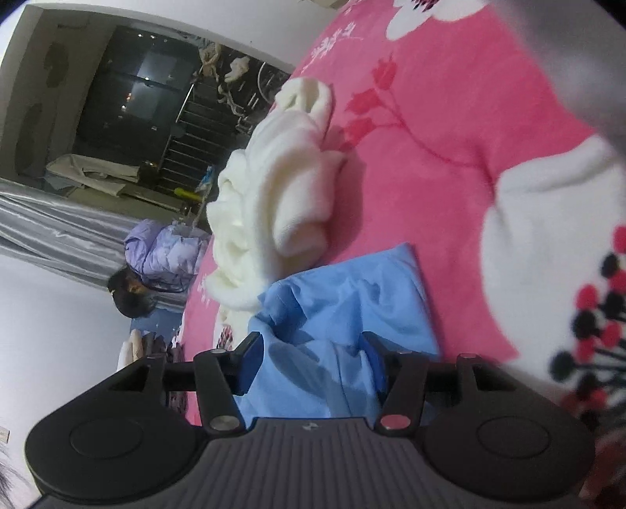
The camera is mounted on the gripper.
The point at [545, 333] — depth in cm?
7.4 cm

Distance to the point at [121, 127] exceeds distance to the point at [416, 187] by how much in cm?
221.5 cm

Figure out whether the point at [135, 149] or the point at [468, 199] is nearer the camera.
the point at [468, 199]

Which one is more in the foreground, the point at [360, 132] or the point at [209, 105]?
the point at [360, 132]

